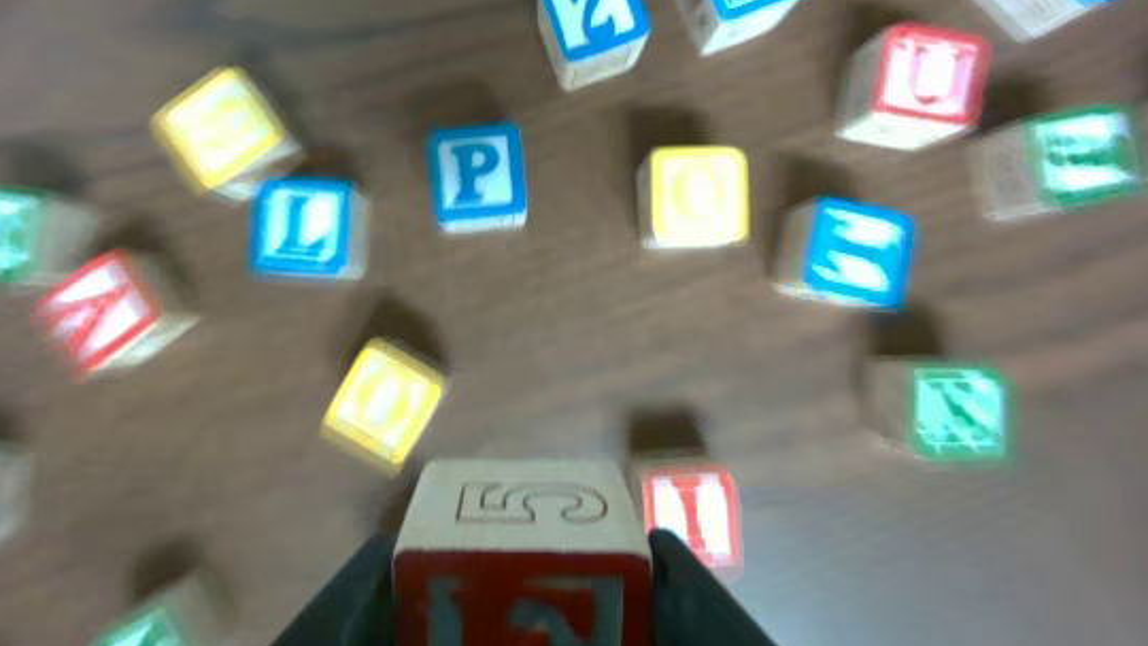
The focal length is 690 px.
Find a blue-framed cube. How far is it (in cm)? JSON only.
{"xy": [479, 188], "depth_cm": 22.4}
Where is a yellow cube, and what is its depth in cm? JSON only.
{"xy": [381, 411], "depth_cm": 22.6}
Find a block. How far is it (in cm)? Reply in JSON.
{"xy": [521, 566], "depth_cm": 7.4}
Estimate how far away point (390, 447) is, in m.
0.226
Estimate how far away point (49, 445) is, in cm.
25.8
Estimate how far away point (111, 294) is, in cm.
22.6
